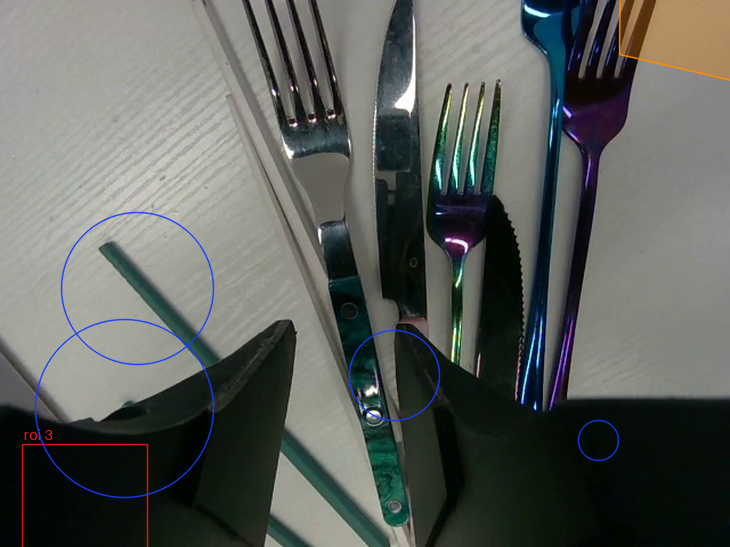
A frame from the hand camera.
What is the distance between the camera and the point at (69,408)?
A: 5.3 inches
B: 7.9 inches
B
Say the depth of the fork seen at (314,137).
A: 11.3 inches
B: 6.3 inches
B
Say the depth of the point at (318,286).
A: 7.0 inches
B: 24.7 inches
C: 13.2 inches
A
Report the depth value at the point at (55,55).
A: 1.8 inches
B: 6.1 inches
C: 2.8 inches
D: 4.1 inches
B
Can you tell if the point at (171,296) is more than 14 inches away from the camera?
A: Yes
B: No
B
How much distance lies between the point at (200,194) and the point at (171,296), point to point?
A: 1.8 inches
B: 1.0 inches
A
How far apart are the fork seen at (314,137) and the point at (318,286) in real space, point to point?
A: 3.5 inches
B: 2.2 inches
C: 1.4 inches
B
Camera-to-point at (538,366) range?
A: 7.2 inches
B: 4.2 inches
A
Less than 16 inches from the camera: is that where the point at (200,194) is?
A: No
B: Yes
B
